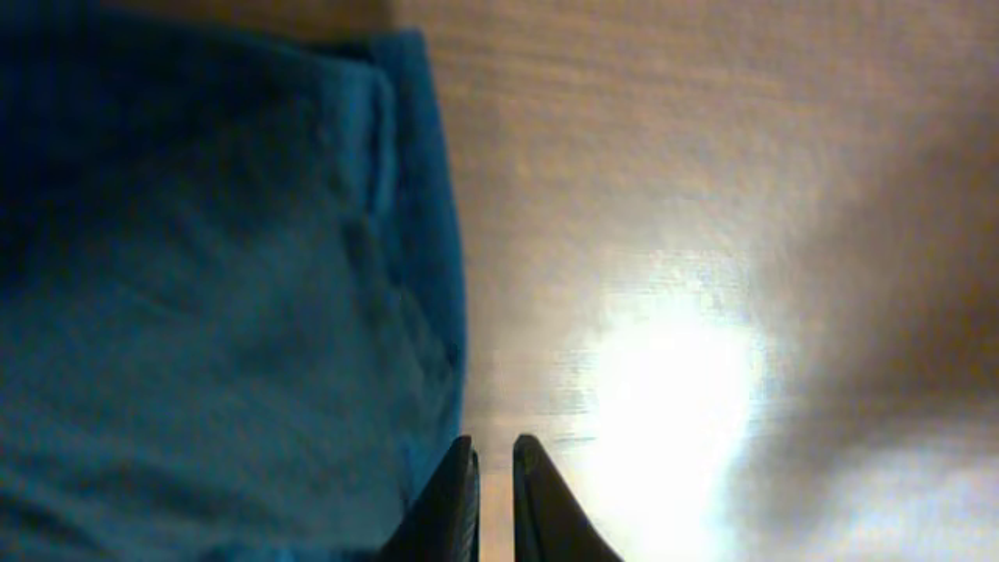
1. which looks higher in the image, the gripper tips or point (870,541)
the gripper tips
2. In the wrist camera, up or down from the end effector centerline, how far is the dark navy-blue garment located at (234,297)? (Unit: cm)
0.3 centimeters up
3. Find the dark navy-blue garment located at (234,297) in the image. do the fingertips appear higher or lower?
lower
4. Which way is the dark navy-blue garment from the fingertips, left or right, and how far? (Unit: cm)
7.7 centimeters left
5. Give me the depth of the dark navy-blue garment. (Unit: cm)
14.8 centimeters
